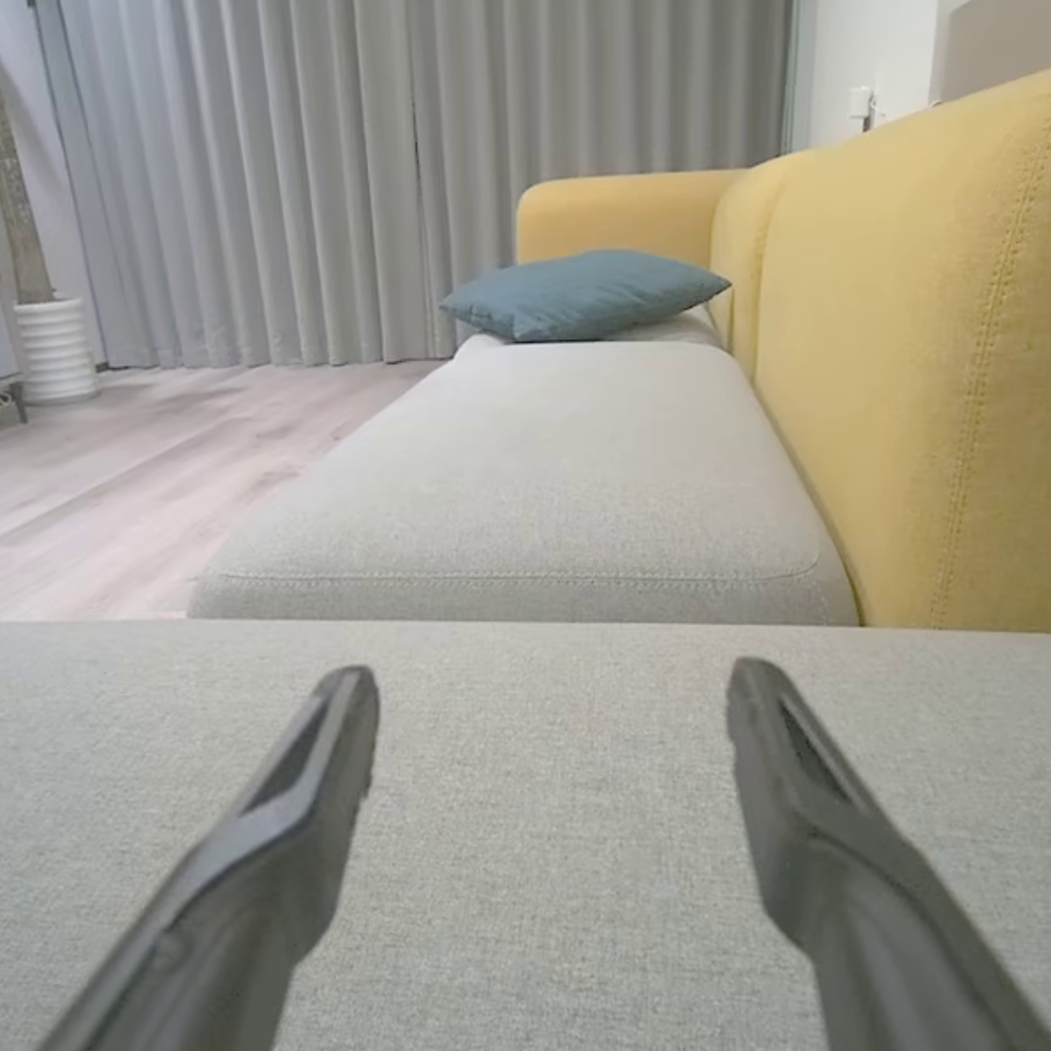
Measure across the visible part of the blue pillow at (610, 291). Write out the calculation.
Real size ≈ 52.9 cm
Edge pixels: (461, 319), (712, 273)
Size in pixels = √((712 − 461)² + (319 − 273)²) = 255 px
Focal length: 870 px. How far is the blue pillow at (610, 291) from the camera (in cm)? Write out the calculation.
Depth = focal length × real size ÷ size in pixels = 870 × 52.9 ÷ 255 = 180.5 cm
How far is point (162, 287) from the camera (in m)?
3.82
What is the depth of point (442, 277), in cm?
367.4
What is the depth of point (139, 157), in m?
3.60
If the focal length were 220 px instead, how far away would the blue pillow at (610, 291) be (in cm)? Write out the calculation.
Depth = focal length × real size ÷ size in pixels = 220 × 52.9 ÷ 255 = 45.6 cm
